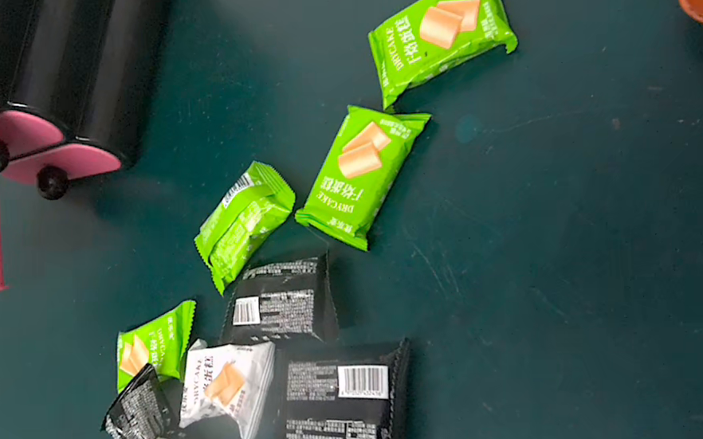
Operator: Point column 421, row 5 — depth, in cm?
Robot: I'd estimate 34.2 cm.
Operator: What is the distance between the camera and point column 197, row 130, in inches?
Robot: The camera is 16.7 in from point column 197, row 130.
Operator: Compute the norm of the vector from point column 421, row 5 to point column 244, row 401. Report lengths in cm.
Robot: Just about 23.9 cm.
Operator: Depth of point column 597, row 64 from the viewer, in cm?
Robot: Point column 597, row 64 sits about 29.7 cm away.
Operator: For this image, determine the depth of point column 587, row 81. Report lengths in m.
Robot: I'd estimate 0.297 m.
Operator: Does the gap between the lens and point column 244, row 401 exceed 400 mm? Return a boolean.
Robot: false
